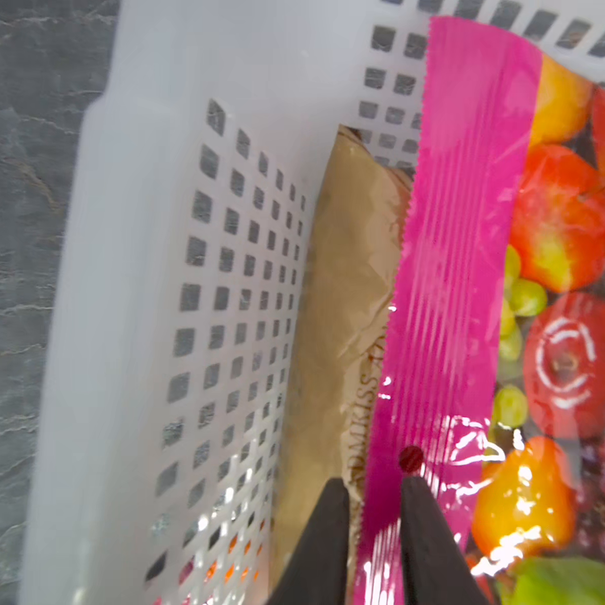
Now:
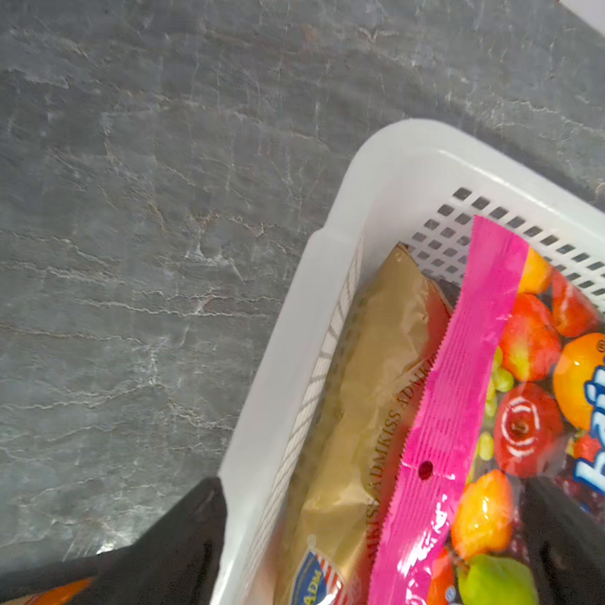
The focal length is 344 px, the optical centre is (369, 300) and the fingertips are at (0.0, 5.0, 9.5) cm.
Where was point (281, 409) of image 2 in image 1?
[106, 431]
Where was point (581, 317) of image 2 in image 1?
out of view
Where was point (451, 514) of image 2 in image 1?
[468, 513]
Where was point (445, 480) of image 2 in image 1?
[448, 468]
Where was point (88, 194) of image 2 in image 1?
out of view
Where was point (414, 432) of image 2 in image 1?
[386, 408]
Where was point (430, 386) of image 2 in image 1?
[399, 333]
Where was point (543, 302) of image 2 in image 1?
[578, 151]
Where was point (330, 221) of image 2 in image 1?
[116, 82]
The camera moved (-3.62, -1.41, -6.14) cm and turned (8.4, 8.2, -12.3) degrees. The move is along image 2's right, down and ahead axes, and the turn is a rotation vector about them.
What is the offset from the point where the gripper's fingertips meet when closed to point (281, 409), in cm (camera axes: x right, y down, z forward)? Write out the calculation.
Same point in image 1: (106, 431)
Lens distortion: small
Corrected for the turn = (106, 431) rotated by (-8.4, -8.2, 12.3) degrees = (-38, 437)
Parallax in x = -38 - 281 = -319 px
Pixels from centre = -38 - 369 = -407 px
Depth = (focal length * move right - pixels from centre * move ahead) / parallax = (344 * (-3.62) - (-407) * (-6.14)) / (-319) = (-1245.28 - 2498.98) / (-319) = -3744.26 / (-319) = 11.7 cm
Right of the camera ~ -3.0 cm
Down from the camera ~ 3.5 cm
Offset = (right, down, depth) - fingertips = (-3.0, 3.5, 11.7) - (0.0, 5.0, 9.5) = (-3.0, -1.5, 2.2) cm
Is that point where the fingertips would close? no
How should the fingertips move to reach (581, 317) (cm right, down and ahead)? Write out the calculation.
Same point in image 1: out of view, so can't triangulate
Depth by eye ~ 18.2 cm
Right of the camera = (x - centre x) * depth / focal length = (581 - 369) * 18.2 / 344 = 11.2 cm
Down from the camera = (y - centre y) * depth / focal length = (317 - 300) * 18.2 / 344 = 0.9 cm
Offset = (right, down, depth) - fingertips = (11.2, 0.9, 18.2) - (0.0, 5.0, 9.5) = (11.2, -4.1, 8.7) cm
Is that point where the fingertips would close? no
